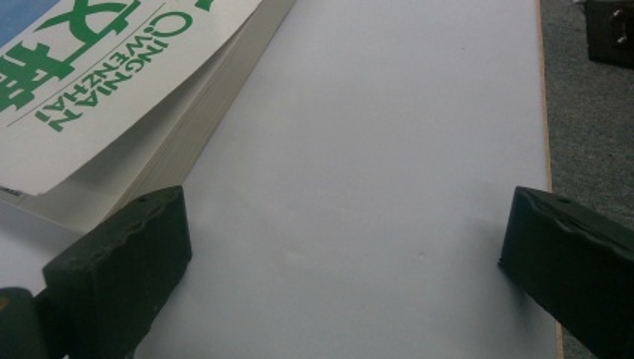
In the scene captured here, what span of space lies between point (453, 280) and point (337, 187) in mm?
44

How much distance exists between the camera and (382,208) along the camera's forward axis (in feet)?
0.334

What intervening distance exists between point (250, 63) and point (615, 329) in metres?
0.130

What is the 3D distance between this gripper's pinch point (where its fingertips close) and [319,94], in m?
0.041

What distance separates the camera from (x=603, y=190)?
2.667 feet

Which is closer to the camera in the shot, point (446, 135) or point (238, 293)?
point (238, 293)

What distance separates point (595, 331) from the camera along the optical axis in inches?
2.49

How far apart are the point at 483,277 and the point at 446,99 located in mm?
64

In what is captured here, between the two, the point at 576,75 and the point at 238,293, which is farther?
the point at 576,75

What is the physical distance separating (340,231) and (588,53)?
1366 mm

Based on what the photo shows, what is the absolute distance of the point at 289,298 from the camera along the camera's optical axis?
0.298 feet

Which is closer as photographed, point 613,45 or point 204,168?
point 204,168

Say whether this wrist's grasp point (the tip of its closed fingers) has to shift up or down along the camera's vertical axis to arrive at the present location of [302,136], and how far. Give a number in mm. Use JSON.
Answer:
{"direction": "up", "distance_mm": 21}

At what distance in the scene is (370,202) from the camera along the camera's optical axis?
103 mm

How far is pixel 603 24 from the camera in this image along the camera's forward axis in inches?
43.42

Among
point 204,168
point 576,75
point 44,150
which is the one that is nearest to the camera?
point 44,150

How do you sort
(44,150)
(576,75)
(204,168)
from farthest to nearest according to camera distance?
1. (576,75)
2. (204,168)
3. (44,150)

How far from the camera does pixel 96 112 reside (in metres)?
0.090

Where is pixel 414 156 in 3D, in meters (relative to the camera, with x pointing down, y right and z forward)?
(-0.008, 0.033, 0.110)

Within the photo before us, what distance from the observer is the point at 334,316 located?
89 mm

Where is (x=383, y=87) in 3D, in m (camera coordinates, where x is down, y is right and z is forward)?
(-0.035, 0.025, 0.123)

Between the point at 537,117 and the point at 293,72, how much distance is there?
0.308 feet

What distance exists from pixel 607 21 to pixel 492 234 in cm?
148.5

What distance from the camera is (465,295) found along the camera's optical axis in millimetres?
91

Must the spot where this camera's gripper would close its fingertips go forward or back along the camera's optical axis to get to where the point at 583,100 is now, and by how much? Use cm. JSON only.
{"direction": "forward", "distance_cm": 84.9}

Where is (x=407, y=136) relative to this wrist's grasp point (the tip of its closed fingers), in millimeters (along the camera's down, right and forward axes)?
(-21, 23, 1)

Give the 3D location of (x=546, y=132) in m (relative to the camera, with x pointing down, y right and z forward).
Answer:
(-0.017, 0.084, 0.118)
